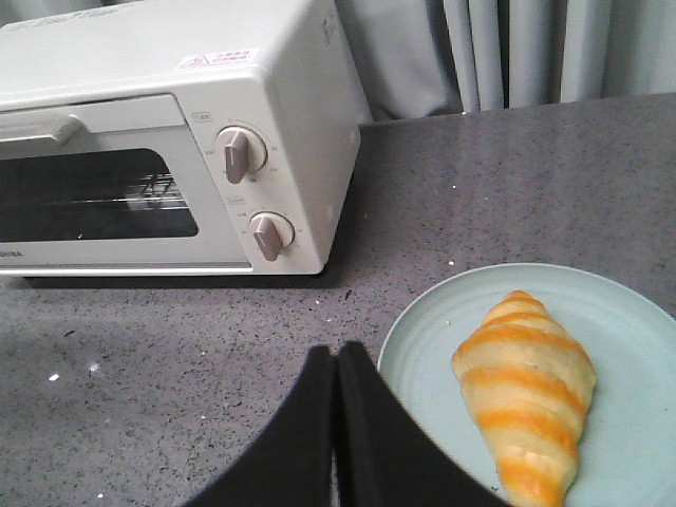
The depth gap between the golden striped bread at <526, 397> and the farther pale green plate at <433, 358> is 7.7 cm.
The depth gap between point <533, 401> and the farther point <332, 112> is 16.5 cm.
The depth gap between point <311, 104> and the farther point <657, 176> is 7.0 cm.
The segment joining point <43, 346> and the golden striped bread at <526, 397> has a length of 41.3 cm.
